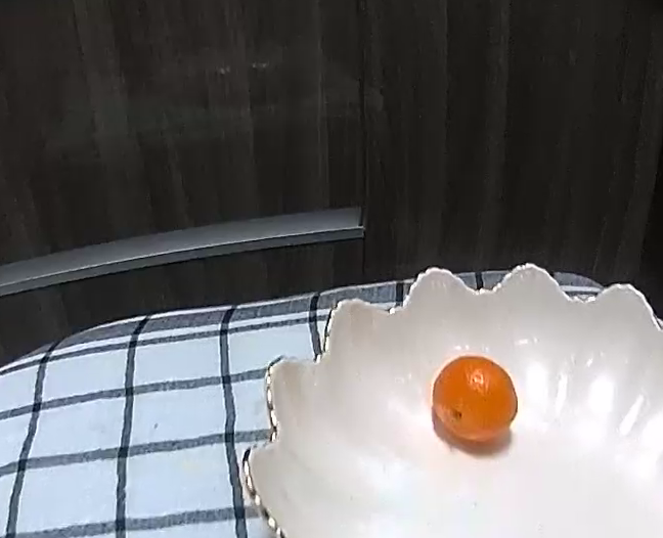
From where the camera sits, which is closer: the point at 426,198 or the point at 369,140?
the point at 369,140

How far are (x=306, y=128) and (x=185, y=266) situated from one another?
21.0 centimetres

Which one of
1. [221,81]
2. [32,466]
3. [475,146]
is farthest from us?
[475,146]

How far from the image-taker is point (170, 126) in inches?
25.20

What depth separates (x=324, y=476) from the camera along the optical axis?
0.282 metres

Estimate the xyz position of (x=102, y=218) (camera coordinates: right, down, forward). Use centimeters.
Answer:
(-24.7, -6.4, 66.5)

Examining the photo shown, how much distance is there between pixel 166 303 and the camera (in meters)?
0.732

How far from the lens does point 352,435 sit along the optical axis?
31.3 cm

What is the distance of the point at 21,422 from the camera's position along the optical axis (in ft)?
1.131

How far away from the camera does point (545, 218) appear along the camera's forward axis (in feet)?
2.676

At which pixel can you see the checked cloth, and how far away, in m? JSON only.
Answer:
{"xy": [68, 533], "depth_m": 0.274}

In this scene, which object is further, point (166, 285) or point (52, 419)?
point (166, 285)

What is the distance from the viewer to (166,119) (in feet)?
2.082

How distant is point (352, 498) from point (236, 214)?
1.543 feet

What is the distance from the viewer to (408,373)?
349mm

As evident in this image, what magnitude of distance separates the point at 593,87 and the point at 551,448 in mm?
572

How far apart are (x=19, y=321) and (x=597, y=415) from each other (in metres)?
0.630

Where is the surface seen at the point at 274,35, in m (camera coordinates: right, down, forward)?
(-0.049, -0.247, 0.625)
